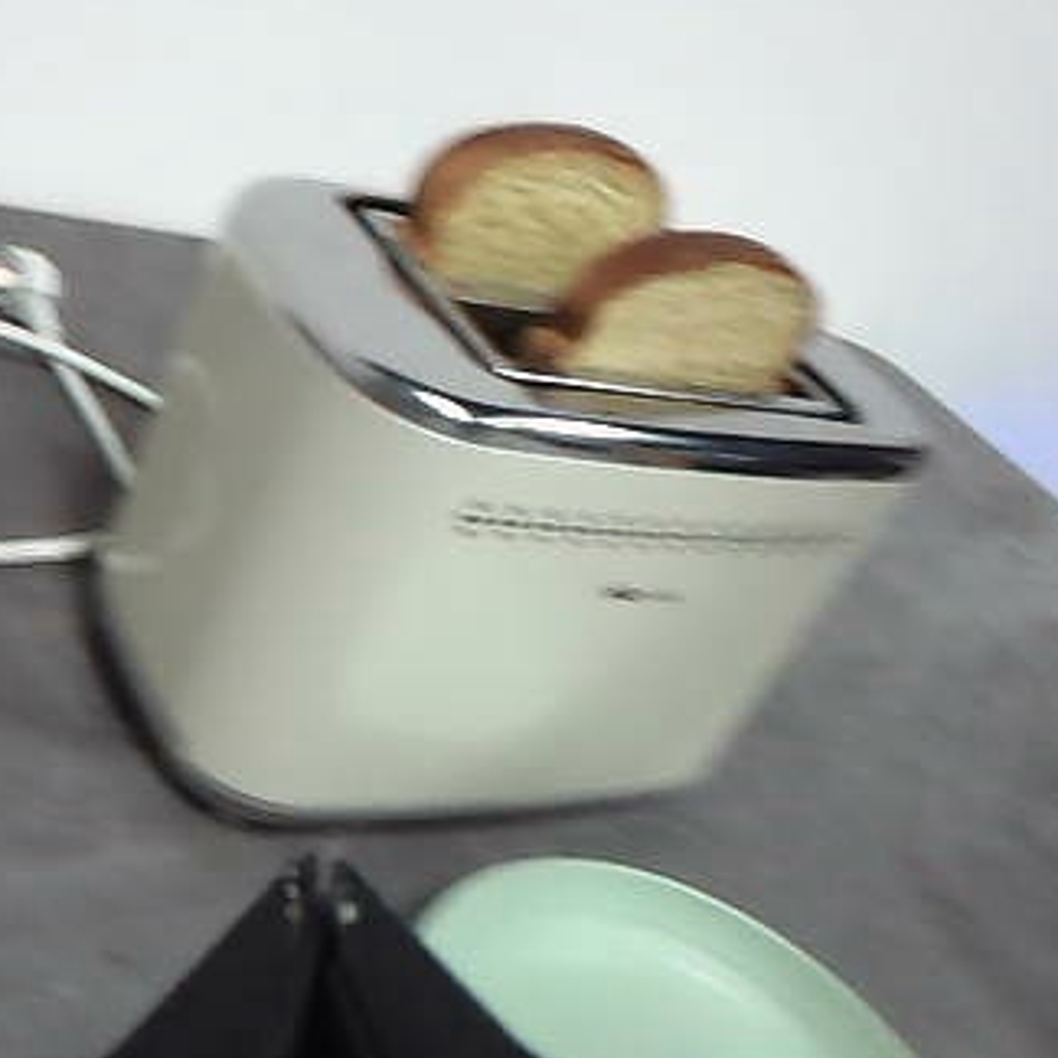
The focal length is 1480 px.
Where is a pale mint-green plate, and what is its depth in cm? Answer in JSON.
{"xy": [644, 987], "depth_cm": 50.4}
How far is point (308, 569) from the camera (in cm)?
44.0
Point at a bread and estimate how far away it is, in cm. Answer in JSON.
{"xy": [514, 204], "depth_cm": 48.6}
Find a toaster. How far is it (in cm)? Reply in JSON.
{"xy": [413, 576], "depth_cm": 43.4}
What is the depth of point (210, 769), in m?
0.487
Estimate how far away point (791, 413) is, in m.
0.483
